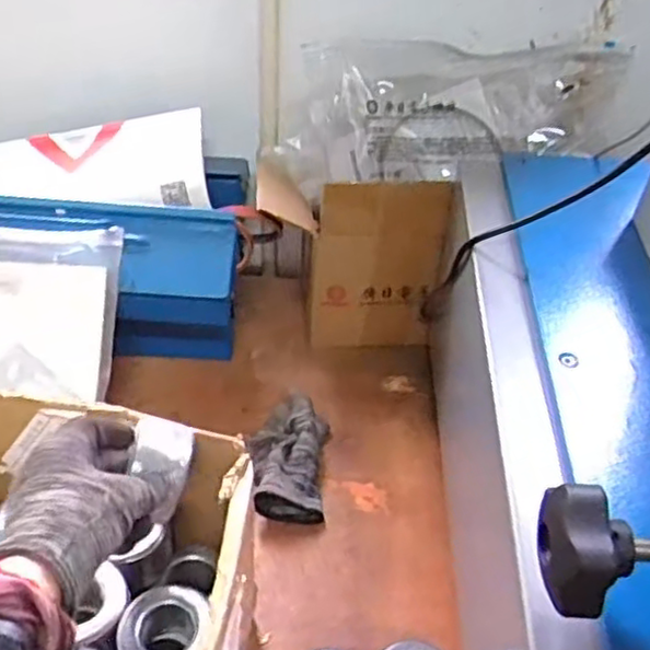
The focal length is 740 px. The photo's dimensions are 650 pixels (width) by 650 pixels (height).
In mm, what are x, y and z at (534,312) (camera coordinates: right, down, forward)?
(164, -10, 579)

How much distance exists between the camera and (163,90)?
823 millimetres

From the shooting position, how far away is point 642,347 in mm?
570

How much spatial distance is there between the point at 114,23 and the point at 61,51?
0.223 ft

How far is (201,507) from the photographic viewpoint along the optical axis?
0.56 metres

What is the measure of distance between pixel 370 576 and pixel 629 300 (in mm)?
316

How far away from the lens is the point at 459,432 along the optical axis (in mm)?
662

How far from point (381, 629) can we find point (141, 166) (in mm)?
507

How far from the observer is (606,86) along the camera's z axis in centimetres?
83.9

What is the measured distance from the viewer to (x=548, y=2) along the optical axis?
0.79 metres

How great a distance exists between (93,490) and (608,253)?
17.76 inches

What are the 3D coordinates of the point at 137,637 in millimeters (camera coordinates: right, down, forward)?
(-117, 194, 461)

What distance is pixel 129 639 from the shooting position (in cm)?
45.9

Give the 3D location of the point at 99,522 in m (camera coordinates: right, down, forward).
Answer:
(-0.115, 0.100, 0.374)

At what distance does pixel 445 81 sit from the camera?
79.7 cm

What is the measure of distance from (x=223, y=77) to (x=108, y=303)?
0.993 ft

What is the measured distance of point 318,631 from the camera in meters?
0.60

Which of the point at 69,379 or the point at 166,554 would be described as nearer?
the point at 166,554

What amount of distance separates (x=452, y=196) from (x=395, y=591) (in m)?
0.39

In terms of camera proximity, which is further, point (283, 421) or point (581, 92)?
point (581, 92)

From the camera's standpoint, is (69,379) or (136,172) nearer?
(69,379)

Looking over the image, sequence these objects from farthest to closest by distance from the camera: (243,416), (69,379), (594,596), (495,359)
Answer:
(243,416) → (69,379) → (495,359) → (594,596)

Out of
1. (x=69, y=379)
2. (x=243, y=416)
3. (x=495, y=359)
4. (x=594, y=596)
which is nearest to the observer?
(x=594, y=596)
